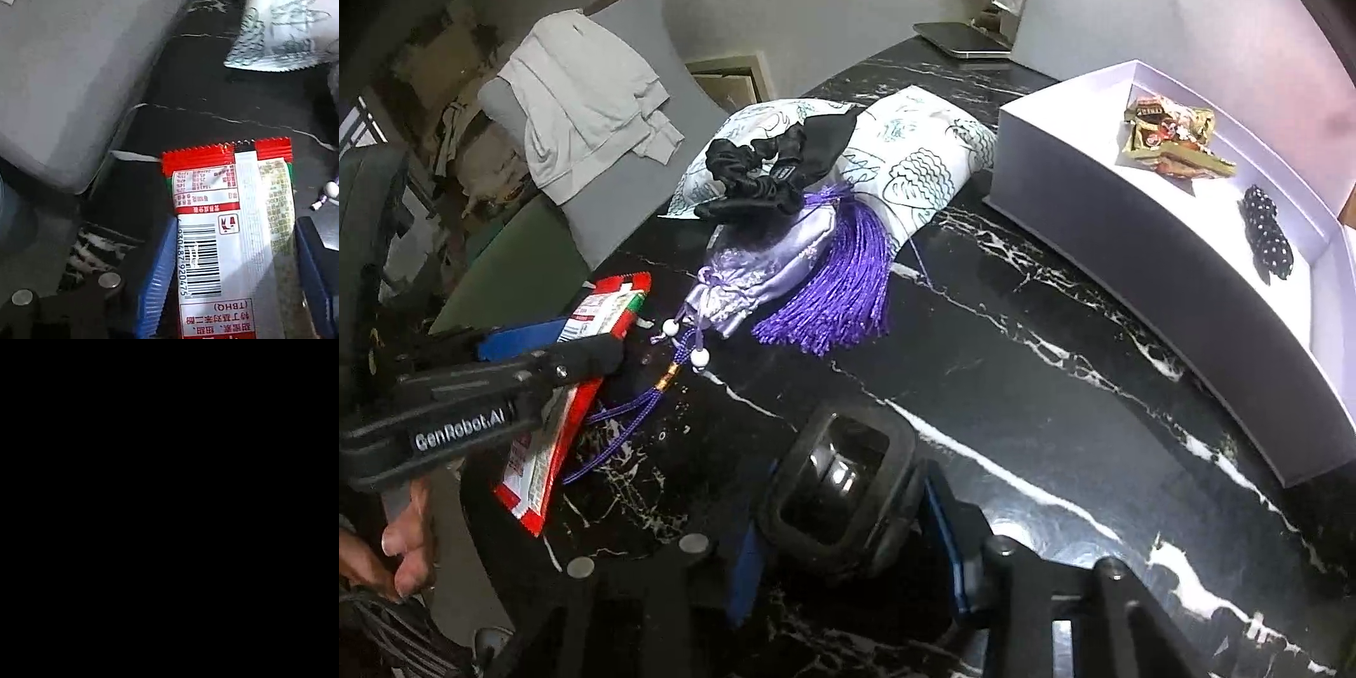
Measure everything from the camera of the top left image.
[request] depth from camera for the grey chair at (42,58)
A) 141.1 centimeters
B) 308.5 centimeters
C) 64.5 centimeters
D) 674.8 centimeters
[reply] C
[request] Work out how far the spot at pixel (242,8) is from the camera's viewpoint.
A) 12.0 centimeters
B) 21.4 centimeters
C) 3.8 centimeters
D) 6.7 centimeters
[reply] B
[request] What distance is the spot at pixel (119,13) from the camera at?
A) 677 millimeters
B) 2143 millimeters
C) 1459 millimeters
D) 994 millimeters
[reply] A
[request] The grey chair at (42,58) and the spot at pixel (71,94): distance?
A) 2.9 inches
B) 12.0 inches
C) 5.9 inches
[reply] C
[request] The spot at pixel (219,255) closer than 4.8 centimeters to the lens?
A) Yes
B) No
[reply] B
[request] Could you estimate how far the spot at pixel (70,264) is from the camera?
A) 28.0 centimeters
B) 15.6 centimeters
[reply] B
